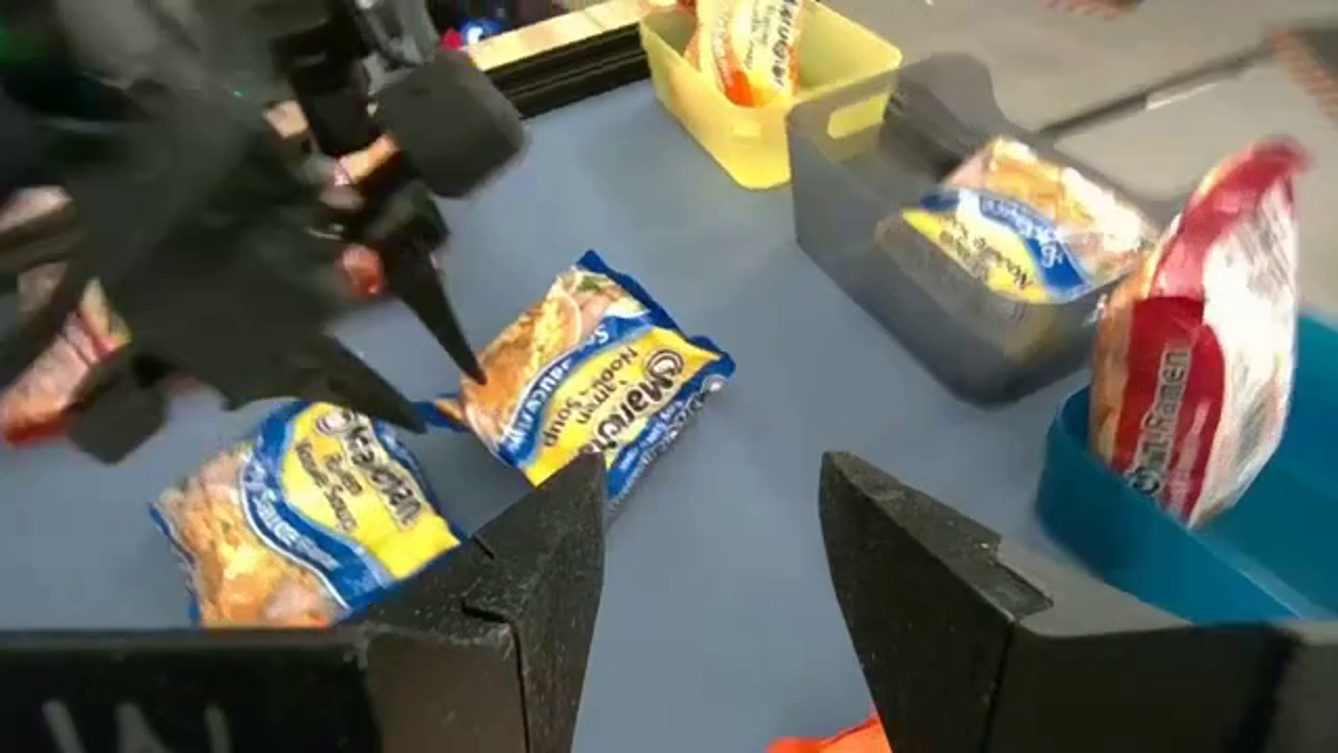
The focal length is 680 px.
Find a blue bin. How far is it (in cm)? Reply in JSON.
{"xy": [1209, 588], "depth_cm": 22.2}
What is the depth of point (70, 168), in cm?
18.1
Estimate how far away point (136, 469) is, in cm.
36.9
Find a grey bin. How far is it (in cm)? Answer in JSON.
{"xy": [992, 344], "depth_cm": 31.1}
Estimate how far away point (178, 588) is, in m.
0.318
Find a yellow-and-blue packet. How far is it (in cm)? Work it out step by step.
Pixel: (601, 377)
Opposite edges: (517, 466), (658, 305)
Size in the image = √((658 − 517)² + (466 − 305)²) = 214 px
Actual size ≈ 10.6 cm
Depth = focal length × actual size / size in the image = 680 × 10.6 / 214 = 33.7 cm
